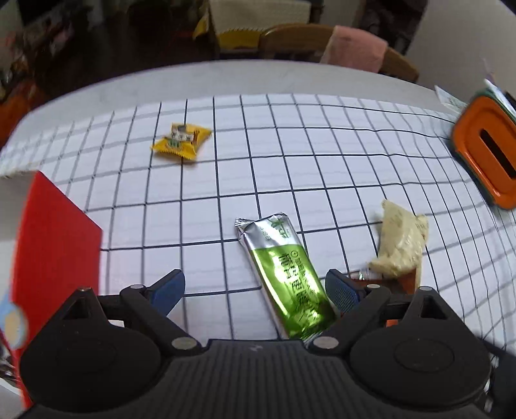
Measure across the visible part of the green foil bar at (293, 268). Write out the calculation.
Actual size ~ 4.3 cm
Endpoints: (263, 283), (310, 260)
Size in pixels = sqrt((310 - 263)**2 + (283 - 260)**2) = 52 px
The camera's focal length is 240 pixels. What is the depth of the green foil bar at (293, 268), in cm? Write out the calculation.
Distance from the camera = focal length * actual size / size in pixels = 240 * 4.3 / 52 = 19.8 cm
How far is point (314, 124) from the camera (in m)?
0.297
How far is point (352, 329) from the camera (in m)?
0.063
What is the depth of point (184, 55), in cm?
164.1
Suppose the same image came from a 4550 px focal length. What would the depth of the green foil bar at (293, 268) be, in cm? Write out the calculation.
Distance from the camera = focal length * actual size / size in pixels = 4550 * 4.3 / 52 = 376.2 cm
